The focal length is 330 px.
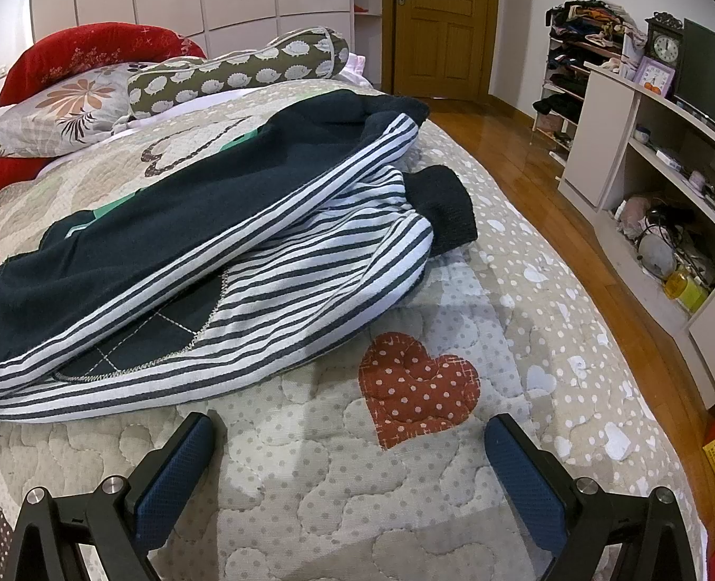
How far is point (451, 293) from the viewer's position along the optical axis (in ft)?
0.449

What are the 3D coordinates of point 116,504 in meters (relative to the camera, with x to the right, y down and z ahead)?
(-0.057, 0.049, 0.047)

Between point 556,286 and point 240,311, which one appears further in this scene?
point 556,286

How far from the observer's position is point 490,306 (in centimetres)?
13.4

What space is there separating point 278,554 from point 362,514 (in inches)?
1.11

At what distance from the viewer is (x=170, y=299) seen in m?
0.122

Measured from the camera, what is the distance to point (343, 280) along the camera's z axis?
124 mm

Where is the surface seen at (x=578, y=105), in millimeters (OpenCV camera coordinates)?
(1206, -1056, 1254)

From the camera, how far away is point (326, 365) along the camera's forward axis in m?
0.112

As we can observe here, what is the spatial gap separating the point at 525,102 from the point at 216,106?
250.3cm

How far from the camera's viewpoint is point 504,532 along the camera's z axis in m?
0.071

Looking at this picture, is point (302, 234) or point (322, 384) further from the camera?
point (302, 234)

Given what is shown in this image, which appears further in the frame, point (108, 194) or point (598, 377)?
point (108, 194)

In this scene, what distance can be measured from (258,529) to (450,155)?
0.921 ft

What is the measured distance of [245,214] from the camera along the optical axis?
145 millimetres

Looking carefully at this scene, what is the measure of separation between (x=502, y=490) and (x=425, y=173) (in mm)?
136

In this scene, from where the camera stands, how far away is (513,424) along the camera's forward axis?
0.288 ft

